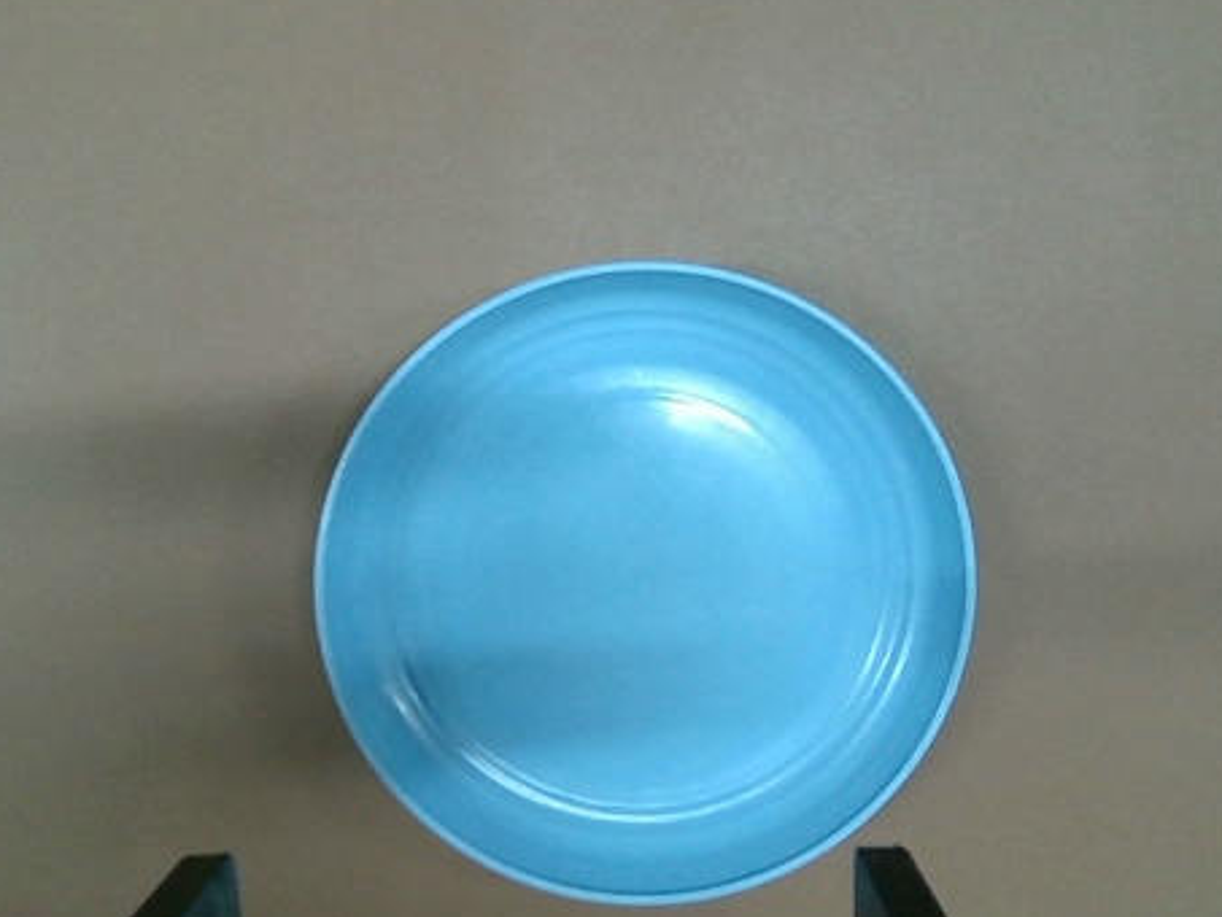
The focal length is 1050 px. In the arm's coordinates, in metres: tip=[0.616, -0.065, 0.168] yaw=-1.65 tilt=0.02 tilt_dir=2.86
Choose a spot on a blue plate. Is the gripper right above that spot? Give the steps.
Blue plate: at (646, 581)
Going straight down, the gripper lands at: (580, 600)
Gap right in the image ≈ 0.021 m
Gap up in the image ≈ 0.007 m
Image right, in the arm's axes = (cos(yaw), sin(yaw)) = (cos(-1.65), sin(-1.65)) = (-0.079, -0.997)
Image up, in the arm's axes = (-sin(yaw), cos(yaw)) = (0.997, -0.079)
Move = gap right × image right + gap up × image up = 0.021 × (-0.079, -0.997) + 0.007 × (0.997, -0.079) = (0.005, -0.021) m
Target = tip + move = (0.616, -0.065) + (0.005, -0.021) = (0.621, -0.086) m
Distance to move = √(0.005² + (-0.021)²) = 0.022 m
Lined up (within 0.02 m)? 0.022 ≥ 0.02, so no
